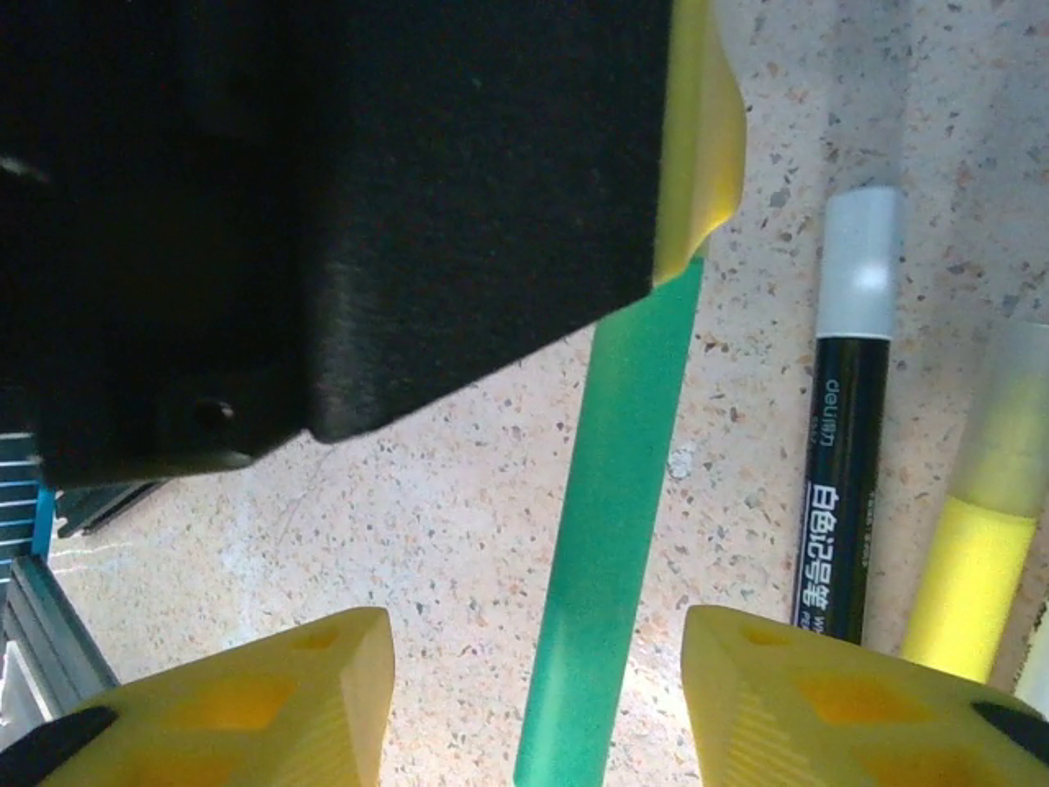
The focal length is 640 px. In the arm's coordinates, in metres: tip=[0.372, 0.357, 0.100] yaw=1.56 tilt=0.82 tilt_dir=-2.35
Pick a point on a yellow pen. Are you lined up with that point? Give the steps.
Yellow pen: at (995, 492)
Where the gripper would land if lowered vertically: (576, 622)
Gap right in the image ≈ 0.053 m
Gap up in the image ≈ 0.019 m
Image right, in the arm's axes = (cos(yaw), sin(yaw)) = (cos(1.56), sin(1.56)) = (0.011, 1.000)
Image up, in the arm's axes = (-sin(yaw), cos(yaw)) = (-1.000, 0.011)
Move = gap right × image right + gap up × image up = 0.053 × (0.011, 1.000) + 0.019 × (-1.000, 0.011) = (-0.018, 0.053) m
Target = tip + move = (0.372, 0.357) + (-0.018, 0.053) = (0.354, 0.410) m
Length of the move = √((-0.018)² + 0.053²) = 0.056 m
Lined up (within 0.02 m)? 0.056 ≥ 0.02, so no
